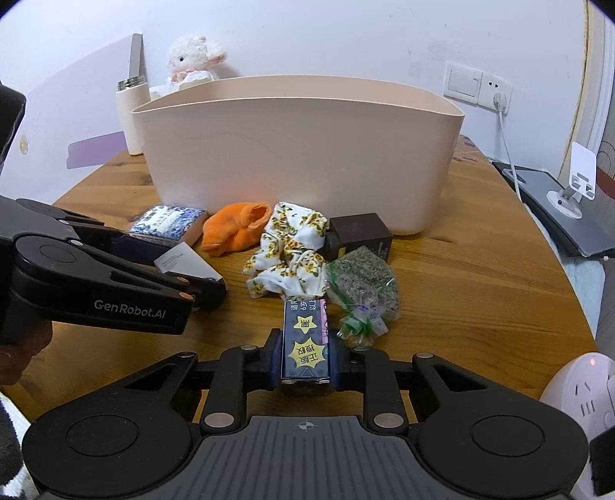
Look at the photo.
Input: how far away is the floral cloth at (288,253) from the large beige bin at (300,153)
In millimeters, please.
Output: 73 millimeters
Input: At what distance from the camera does the large beige bin at (300,153) appear (millimeters)?
Output: 195 millimeters
Input: Say whether the green herb bag at (361,289) is located less than 80 millimeters from the camera that shot this. Yes or no?
Output: no
Input: How far do you reckon the orange cloth at (234,228) is from the white soap box at (188,262) (millimeters)?
Output: 47 millimeters
Input: Is pixel (292,363) nearer the camera than the blue-and-white box at (168,221), or is it the reverse?
Output: pixel (292,363)
Input: camera to the orange cloth at (234,228) distance pls
In millimeters, please.
Output: 221 millimeters
Input: I want to know how far the dark cube at (359,234) is from the camera. In millimeters, please.
Output: 203 millimeters
